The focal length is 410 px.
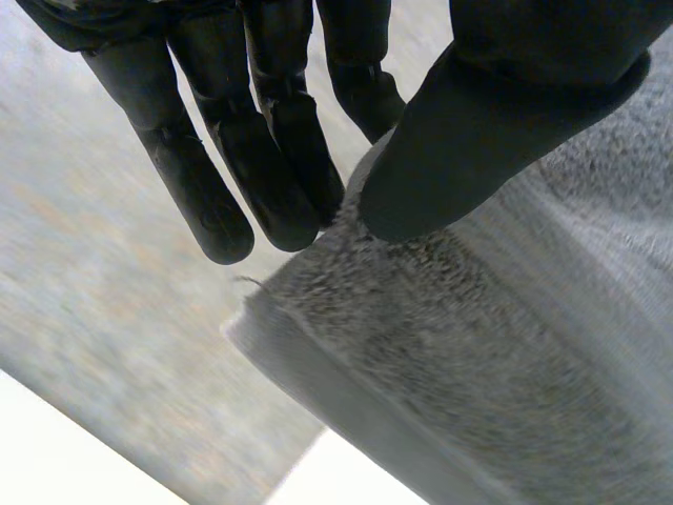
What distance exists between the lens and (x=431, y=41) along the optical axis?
0.797 meters

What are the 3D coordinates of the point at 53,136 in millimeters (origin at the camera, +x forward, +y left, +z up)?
(636, 442, 186)

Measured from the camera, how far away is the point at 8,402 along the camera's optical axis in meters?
0.600

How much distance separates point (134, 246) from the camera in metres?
0.667

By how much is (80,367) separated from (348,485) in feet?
1.488

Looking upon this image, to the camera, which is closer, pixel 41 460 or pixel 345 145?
pixel 41 460

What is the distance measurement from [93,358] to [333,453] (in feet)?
1.374

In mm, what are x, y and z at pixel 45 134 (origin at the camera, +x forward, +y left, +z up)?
(634, 452, 189)

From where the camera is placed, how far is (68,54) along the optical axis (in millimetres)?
645

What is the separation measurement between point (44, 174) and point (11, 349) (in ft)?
0.896

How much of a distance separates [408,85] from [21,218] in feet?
2.274

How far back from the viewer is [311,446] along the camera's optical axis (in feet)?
2.448

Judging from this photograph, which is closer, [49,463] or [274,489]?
[49,463]

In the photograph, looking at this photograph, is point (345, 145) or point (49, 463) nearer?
point (49, 463)

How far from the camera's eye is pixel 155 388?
0.677m

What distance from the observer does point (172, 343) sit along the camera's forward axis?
685 mm

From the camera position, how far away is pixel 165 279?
0.680m

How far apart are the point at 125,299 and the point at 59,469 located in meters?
0.253

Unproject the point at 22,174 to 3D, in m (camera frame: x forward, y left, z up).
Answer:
(0.626, 0.482, 0.125)

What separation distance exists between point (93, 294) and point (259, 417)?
0.343m

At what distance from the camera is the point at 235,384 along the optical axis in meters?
0.711
